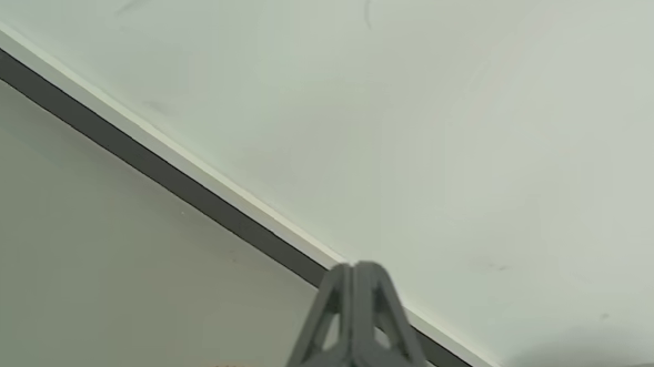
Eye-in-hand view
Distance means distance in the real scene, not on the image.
Query: I want to know how far the spot at (x=374, y=103) is from the spot at (x=549, y=197).
Result: Approximately 253 mm.
Query: I want to know how far the spot at (x=344, y=232) is from the spot at (x=102, y=286).
Result: Approximately 320 mm.
Query: I want to know how far the spot at (x=580, y=136) is from the spot at (x=451, y=2).
Result: Approximately 219 mm.
Query: please estimate depth for the spot at (x=580, y=136)
Result: Somewhere near 627 mm.
Query: depth of the spot at (x=102, y=286)
Result: It's roughly 603 mm from the lens.
Query: Guess how far the spot at (x=344, y=232) is from the lens.
Result: Looks like 764 mm.
Query: Estimate depth: the spot at (x=495, y=184).
Result: Roughly 680 mm.
